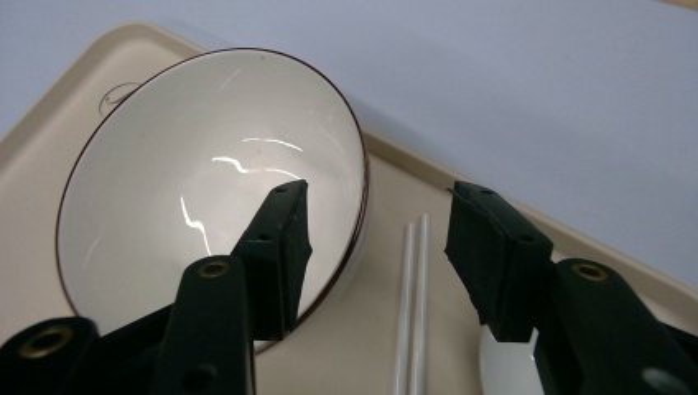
Compute the depth of the bowl seen at (204, 204) in camera coordinates. I need it in millimeters. A rough figure will do. Tell me briefly. Answer: Estimated at 174 mm.
quick q: the surface at (234, 339) farther from cam than the surface at (381, 231)? Answer: no
Which of these is closer to the viewer: the surface at (168, 106) or the surface at (486, 160)? Tell me briefly. Answer: The surface at (168, 106) is closer.
Work out how far the bowl seen at (204, 204) is from the surface at (532, 129). I need it in millimeters. A rough figure will do. Tell me briefly. Answer: About 164 mm, straight-line.
Give me the range from the camera to the surface at (173, 132). I need it in millimeters. A rough figure will do. Tell me briefly. Answer: The depth is 156 mm.
Are the camera and the surface at (532, 129) less than 110 mm apart? Answer: no
Find out if the surface at (581, 46) is farther than 100 mm from the camera Answer: yes
